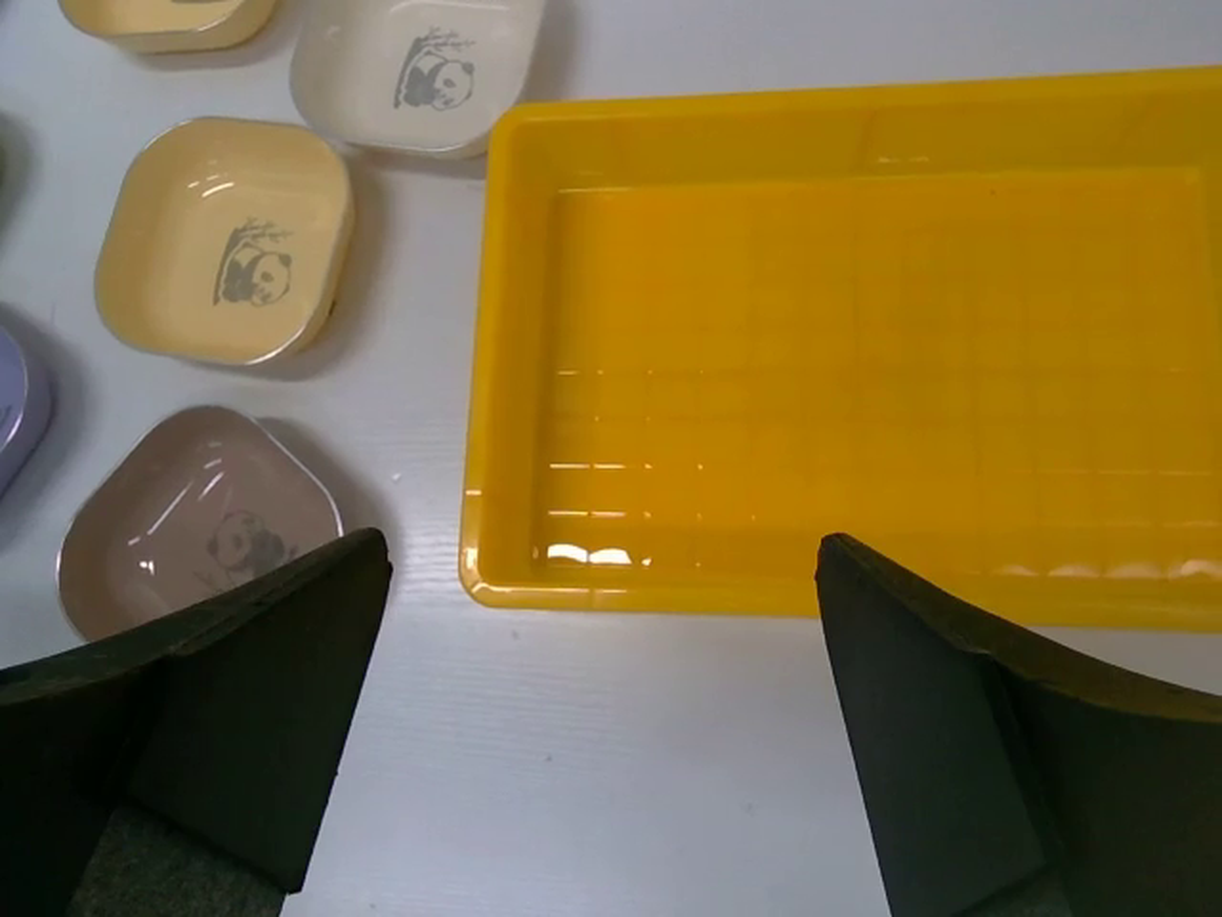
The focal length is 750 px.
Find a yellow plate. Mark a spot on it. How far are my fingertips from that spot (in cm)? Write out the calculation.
Where the fingertips would meet: pixel (598, 549), depth ≈ 14.9 cm
Yellow plate: pixel (231, 228), depth ≈ 45.3 cm
Ahead = object depth - fingertip depth = 45.3 - 14.9 = 30.4 cm
Right of the fingertips ≈ -23.5 cm
Down from the fingertips ≈ -15.6 cm
Total distance = √(ahead² + right² + down²) = √(30.4² + (-23.5)² + (-15.6)²) = 41.5 cm
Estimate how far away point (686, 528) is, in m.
0.381
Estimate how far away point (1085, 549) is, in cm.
35.4
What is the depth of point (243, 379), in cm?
43.3
